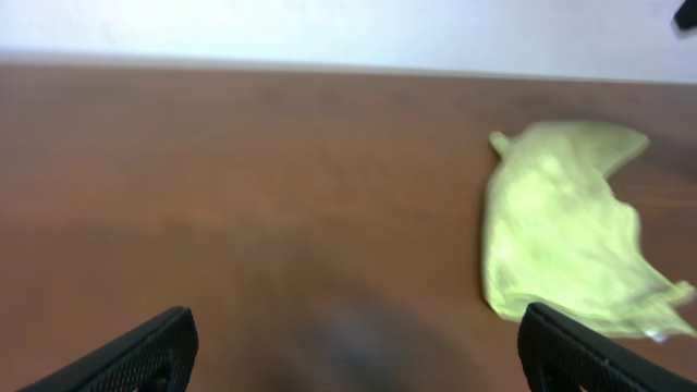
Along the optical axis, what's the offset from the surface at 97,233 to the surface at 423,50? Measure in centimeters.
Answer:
33.4
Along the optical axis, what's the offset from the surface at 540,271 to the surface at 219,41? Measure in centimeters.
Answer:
27.1
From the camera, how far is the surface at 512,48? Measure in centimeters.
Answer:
63.2
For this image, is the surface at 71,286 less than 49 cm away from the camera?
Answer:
yes
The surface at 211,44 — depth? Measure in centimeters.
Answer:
55.8
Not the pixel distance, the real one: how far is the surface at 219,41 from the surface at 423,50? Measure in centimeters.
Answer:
33.8
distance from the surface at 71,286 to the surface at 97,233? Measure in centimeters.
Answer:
4.9
